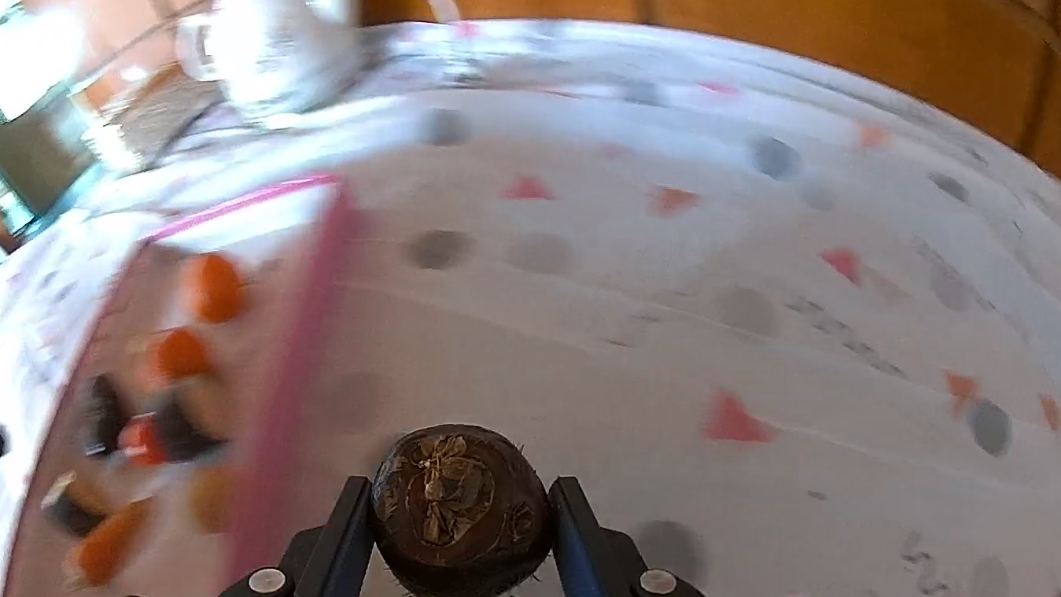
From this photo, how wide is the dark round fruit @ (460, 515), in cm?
Just about 3.9 cm.

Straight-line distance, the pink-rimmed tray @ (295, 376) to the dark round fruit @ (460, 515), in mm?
133 mm

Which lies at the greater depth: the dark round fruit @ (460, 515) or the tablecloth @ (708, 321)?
The tablecloth is more distant.

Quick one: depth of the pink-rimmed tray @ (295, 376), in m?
0.206 m.

